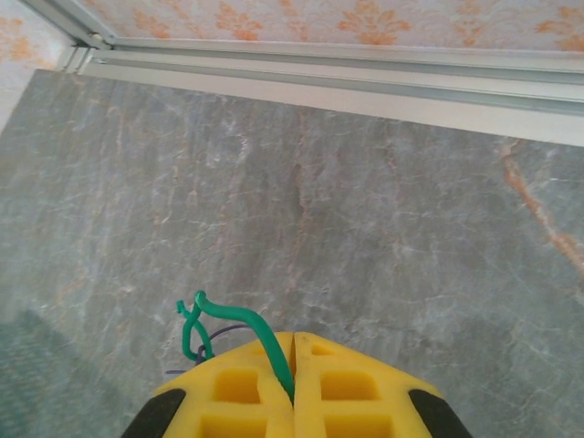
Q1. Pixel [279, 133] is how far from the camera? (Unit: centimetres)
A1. ~24.8 cm

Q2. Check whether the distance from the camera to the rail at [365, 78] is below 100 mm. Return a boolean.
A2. false

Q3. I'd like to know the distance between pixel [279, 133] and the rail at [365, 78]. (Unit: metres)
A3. ~0.071 m

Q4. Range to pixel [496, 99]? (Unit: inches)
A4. ~7.9 in

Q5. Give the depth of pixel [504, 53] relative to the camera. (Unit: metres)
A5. ~0.237 m

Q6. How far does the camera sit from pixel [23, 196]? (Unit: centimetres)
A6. ~37.3 cm

